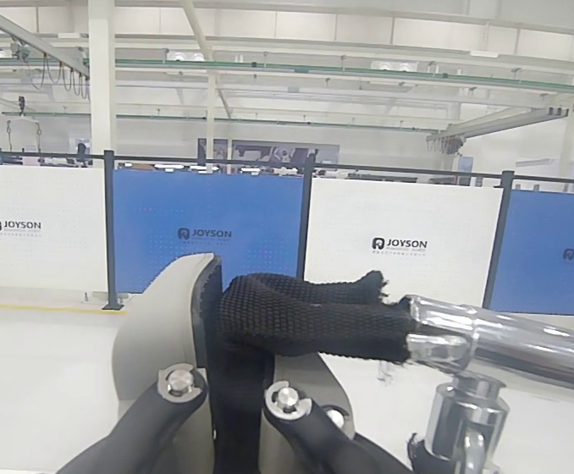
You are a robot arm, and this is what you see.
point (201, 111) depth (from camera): 6092 millimeters
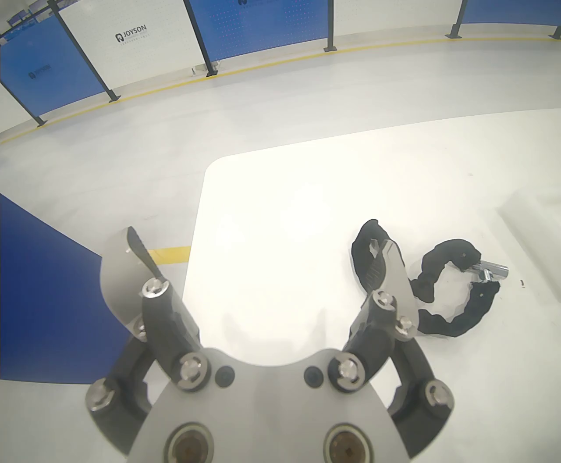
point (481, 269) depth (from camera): 262 millimeters
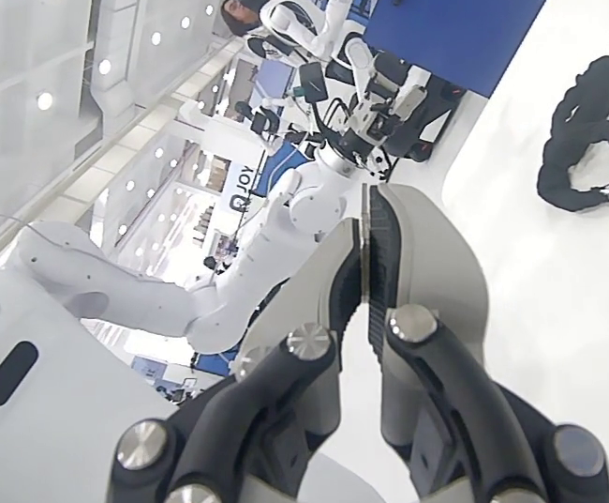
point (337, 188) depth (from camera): 645 millimeters
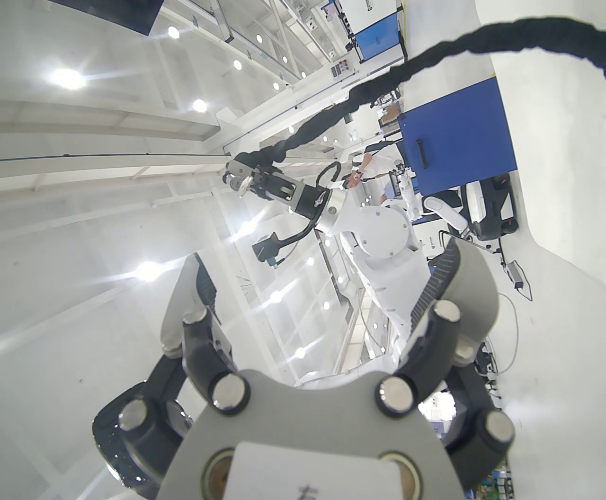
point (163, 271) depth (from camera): 3227 millimeters
